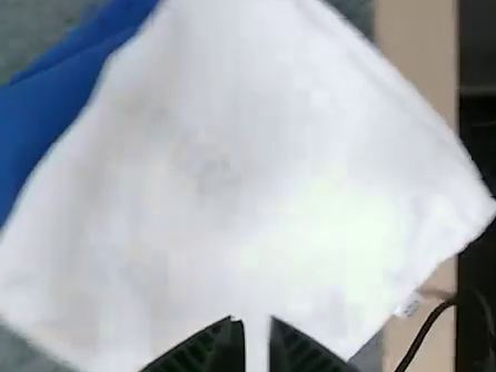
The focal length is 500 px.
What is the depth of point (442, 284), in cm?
26.0
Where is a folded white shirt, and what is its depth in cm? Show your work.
Pixel: (221, 195)
Edge pixels: (88, 104), (365, 344)
Size in pixels = √((365 − 88)² + (344 − 104)²) = 367 px
Real size ≈ 18.3 cm
Depth = focal length × real size ÷ size in pixels = 500 × 18.3 ÷ 367 = 24.9 cm
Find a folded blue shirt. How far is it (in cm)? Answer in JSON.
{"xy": [21, 116], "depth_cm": 25.8}
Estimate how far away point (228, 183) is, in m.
0.25
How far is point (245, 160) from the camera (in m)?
0.25
